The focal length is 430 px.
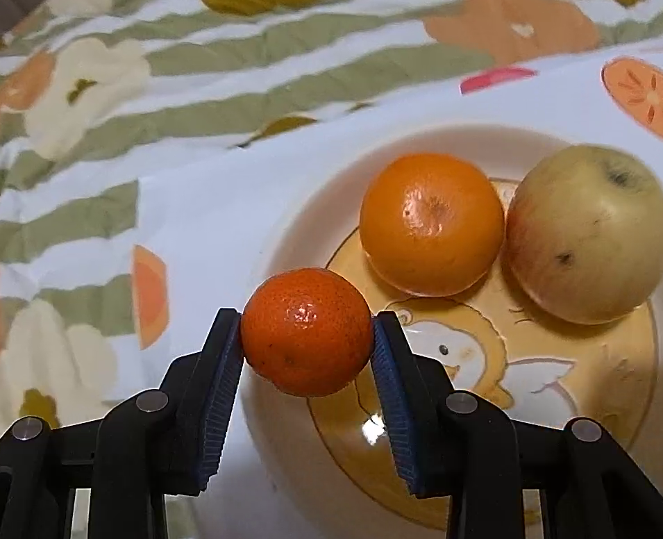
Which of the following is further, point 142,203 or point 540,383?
point 142,203

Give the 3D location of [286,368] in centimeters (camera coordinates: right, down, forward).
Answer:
(-1.1, 2.5, 10.4)

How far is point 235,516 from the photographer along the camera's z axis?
0.493ft

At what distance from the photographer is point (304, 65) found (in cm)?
54.8

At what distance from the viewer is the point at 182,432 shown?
7.5 centimetres

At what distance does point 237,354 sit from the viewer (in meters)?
0.108

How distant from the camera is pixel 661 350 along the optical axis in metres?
0.147

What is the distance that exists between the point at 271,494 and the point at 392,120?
0.688 feet

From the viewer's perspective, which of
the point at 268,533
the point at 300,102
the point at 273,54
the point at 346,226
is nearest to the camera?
the point at 268,533

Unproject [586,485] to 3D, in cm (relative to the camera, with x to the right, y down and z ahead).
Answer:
(4.4, 3.8, 5.7)

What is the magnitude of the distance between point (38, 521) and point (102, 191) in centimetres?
53.8

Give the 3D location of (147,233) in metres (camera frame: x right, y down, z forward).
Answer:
(-0.104, -0.019, 0.227)

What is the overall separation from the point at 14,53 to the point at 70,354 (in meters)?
0.840

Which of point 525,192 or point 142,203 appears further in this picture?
point 142,203

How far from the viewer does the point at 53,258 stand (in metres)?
0.469

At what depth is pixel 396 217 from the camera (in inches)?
6.04

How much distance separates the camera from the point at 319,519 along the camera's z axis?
4.81 inches

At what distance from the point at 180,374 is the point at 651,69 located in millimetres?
358

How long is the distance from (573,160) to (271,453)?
14.6 centimetres

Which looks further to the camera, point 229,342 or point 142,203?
point 142,203

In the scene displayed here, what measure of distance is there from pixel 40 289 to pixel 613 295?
0.565 metres

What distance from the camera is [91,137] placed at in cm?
53.7

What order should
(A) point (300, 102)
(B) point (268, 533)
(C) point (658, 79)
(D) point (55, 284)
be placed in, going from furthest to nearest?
(A) point (300, 102) > (D) point (55, 284) > (C) point (658, 79) > (B) point (268, 533)
